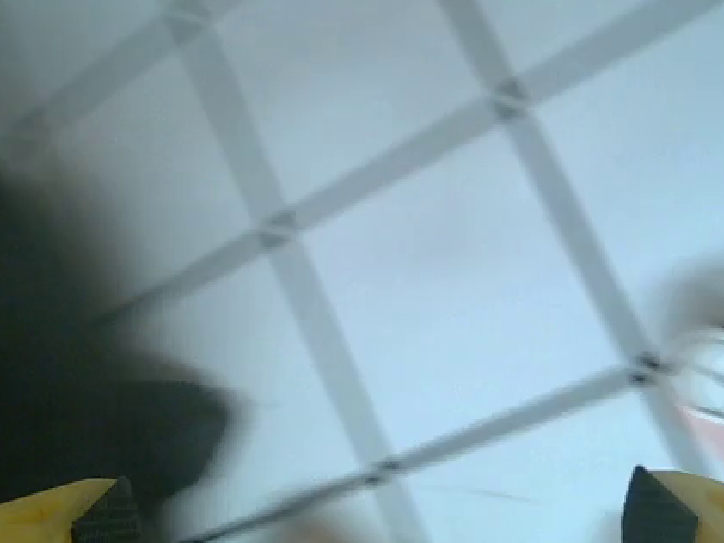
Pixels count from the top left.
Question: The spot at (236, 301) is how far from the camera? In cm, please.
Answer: It's about 27.8 centimeters away.

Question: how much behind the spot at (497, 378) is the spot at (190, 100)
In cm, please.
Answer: About 4.8 centimeters.

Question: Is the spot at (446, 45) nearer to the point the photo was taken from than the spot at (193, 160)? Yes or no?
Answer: yes

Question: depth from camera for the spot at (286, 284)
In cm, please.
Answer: 26.9 centimeters.

